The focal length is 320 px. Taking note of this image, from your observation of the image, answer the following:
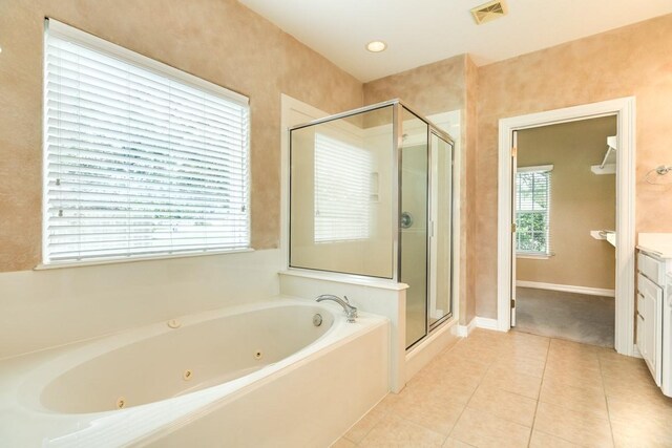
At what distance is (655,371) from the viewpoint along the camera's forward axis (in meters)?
1.94

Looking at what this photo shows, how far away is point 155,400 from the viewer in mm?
1635

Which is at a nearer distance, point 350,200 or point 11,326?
point 11,326

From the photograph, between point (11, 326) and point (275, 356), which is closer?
point (11, 326)

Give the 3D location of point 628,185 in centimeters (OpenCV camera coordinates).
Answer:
(231, -31, 251)

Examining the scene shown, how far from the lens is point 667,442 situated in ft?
5.05

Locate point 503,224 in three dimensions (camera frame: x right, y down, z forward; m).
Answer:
(1.62, 0.00, 3.07)

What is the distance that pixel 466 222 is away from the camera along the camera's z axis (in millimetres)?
3008

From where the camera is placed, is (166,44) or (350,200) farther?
(350,200)

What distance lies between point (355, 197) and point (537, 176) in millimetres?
3828

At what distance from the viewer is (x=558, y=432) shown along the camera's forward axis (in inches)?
63.4

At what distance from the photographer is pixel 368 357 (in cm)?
182

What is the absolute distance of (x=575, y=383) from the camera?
210 cm

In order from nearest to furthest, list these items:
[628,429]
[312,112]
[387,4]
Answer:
[628,429]
[387,4]
[312,112]

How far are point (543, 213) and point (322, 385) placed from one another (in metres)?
5.06

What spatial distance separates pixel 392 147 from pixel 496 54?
65.5 inches

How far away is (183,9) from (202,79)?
40 centimetres

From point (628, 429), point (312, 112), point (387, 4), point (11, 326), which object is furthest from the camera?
point (312, 112)

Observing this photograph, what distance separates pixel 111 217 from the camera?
1.65 m

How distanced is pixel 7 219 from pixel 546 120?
3.72 m

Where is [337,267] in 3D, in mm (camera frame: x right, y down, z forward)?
(13, 351, 2588)

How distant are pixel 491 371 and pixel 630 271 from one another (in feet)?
4.66

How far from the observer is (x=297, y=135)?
2670 mm
